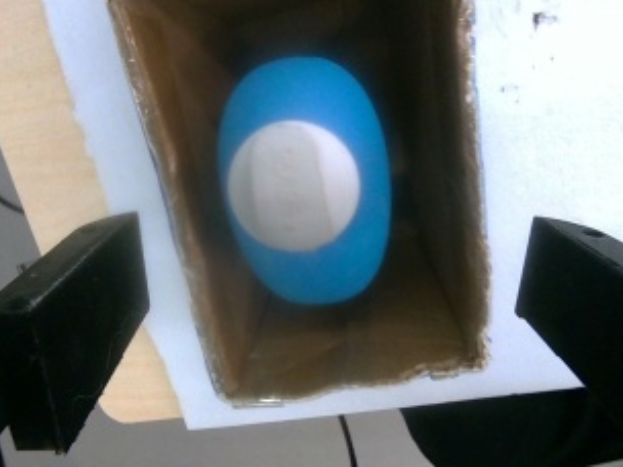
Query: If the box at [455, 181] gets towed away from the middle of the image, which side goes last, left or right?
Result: left
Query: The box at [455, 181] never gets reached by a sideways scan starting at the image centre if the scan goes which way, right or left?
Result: left
